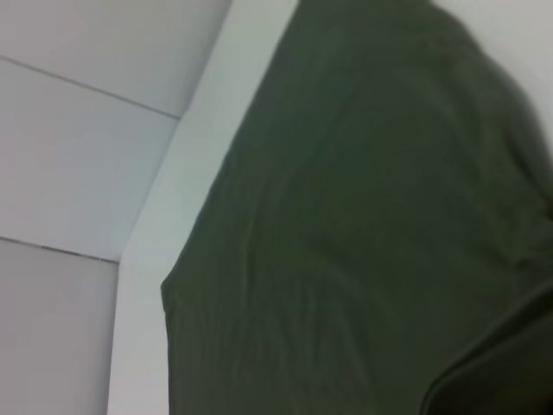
How far into the scene is the shirt @ (346,217), counting from the camera? -> 376 mm
How far into the scene is pixel (525,335), counting from the camera? -> 222 mm
How far into the scene is pixel (43,111), counting from the camera? -> 912 mm
How far into the scene is pixel (21,280), counting from the camera? -> 1044 mm
How far into the scene is pixel (95,189), counting from the camera? -> 1043 mm
How far into the scene is pixel (362,211), counting from the camera? -> 359 mm
Depth of pixel (213,86) from the viewer? -> 816 mm
